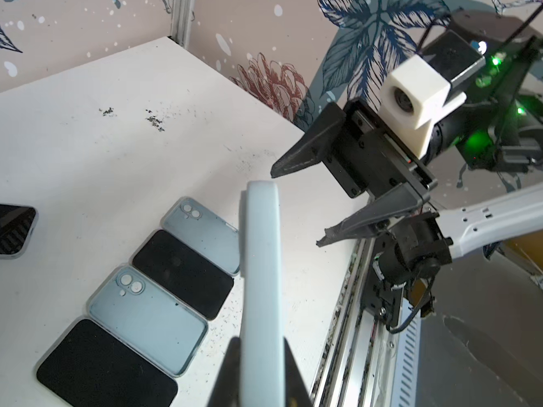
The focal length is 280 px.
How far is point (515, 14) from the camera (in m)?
0.487
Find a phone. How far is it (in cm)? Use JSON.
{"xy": [92, 371], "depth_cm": 31.9}
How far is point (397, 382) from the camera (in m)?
0.441
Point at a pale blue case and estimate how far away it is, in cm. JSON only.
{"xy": [147, 318], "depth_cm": 37.5}
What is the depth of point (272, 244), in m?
0.079
